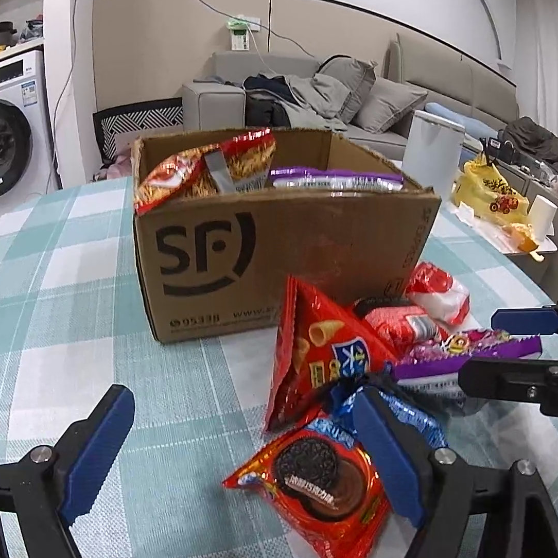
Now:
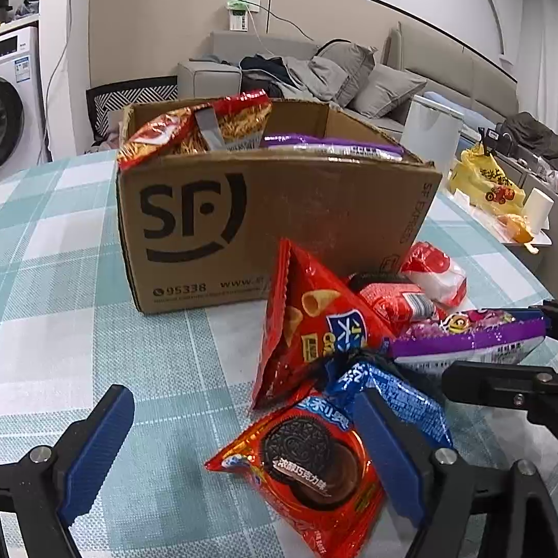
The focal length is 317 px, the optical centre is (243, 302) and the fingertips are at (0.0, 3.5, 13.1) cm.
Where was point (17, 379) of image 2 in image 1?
[41, 405]
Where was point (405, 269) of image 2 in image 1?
[409, 291]
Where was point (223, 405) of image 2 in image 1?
[238, 427]
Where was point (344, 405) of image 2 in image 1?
[349, 426]
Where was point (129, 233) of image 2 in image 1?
[147, 271]
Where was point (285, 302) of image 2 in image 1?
[293, 334]
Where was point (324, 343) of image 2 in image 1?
[330, 369]
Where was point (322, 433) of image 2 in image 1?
[329, 452]
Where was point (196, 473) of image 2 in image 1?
[214, 490]
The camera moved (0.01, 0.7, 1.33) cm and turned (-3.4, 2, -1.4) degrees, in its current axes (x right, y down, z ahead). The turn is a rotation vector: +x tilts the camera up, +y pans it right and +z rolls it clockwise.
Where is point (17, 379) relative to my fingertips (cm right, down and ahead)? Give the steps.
In image 1: (41, 405)
Lens distortion: too large to triangulate
Depth by eye ≈ 16.6 cm
Right of the camera ≈ -14.9 cm
Down from the camera ≈ 5.0 cm
From the fingertips = (right, down, depth) - fingertips = (-14.9, 5.0, 16.6) - (0.0, 3.5, 13.1) = (-14.9, 1.5, 3.5) cm
Would the fingertips close on that exact spot? no
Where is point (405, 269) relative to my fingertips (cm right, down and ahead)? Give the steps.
In image 1: (409, 291)
Lens distortion: too large to triangulate
Depth by eye ≈ 24.8 cm
Right of the camera ≈ 14.1 cm
Down from the camera ≈ -2.8 cm
From the fingertips = (right, down, depth) - fingertips = (14.1, -2.8, 24.8) - (0.0, 3.5, 13.1) = (14.1, -6.3, 11.7) cm
Would the fingertips close on that exact spot? no
